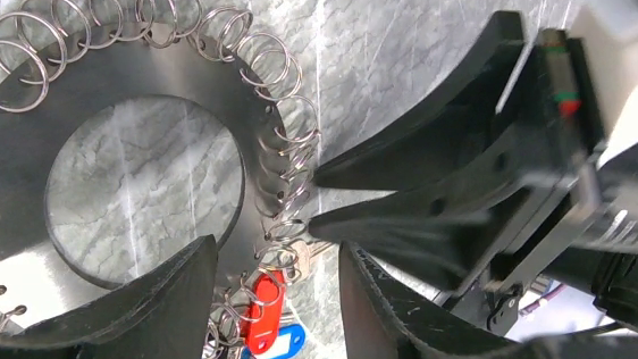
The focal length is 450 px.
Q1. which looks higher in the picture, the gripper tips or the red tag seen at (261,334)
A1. The gripper tips.

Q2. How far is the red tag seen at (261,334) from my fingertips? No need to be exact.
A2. 12 centimetres.

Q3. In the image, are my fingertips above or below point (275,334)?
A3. Above.

